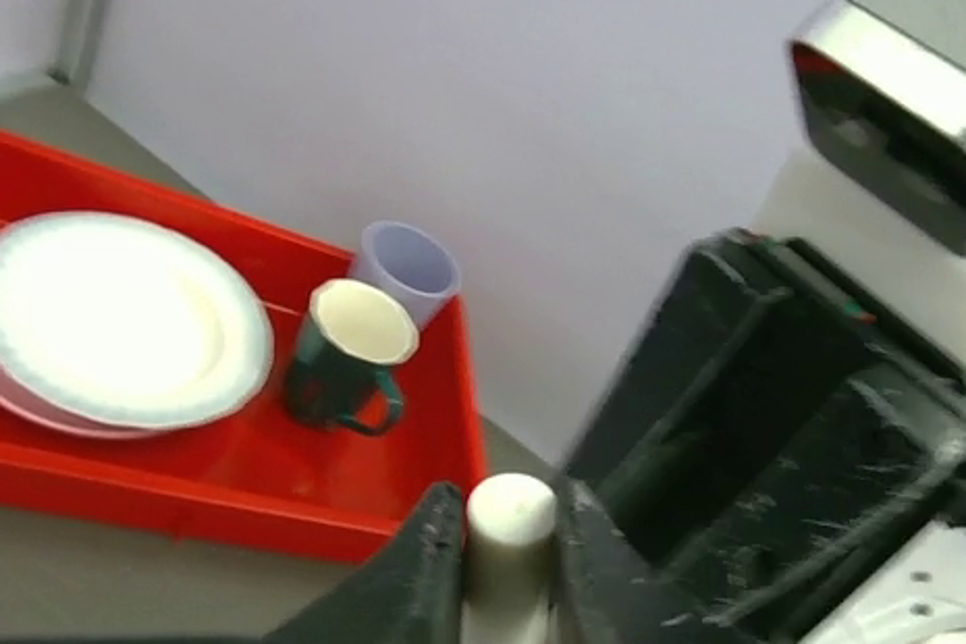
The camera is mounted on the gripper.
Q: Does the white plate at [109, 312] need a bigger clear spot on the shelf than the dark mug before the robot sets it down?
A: yes
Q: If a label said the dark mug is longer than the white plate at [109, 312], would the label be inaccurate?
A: yes
